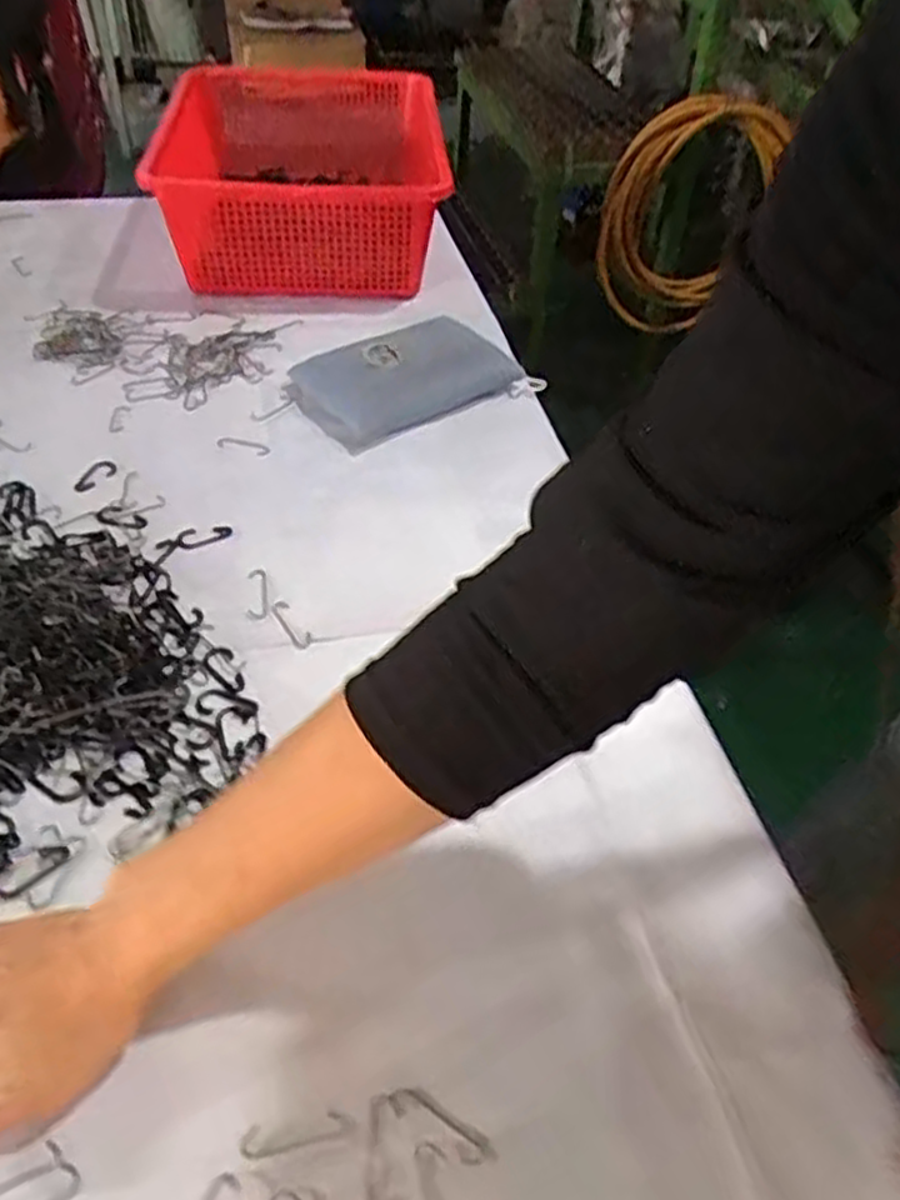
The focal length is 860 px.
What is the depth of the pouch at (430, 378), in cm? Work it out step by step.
Endpoints: (288, 372), (540, 388)
True span ≈ 20.9 cm
Apparent span = √((540 − 288)² + (388 − 372)²) = 253 px
Depth = focal length × true span ÷ apparent span = 860 × 20.9 ÷ 253 = 71.0 cm
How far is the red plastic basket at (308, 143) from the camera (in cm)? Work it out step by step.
Endpoints: (137, 182), (453, 182)
True span ≈ 32.6 cm
Apparent span = 453 − 137 = 316 px
Depth = focal length × true span ÷ apparent span = 860 × 32.6 ÷ 316 = 88.7 cm
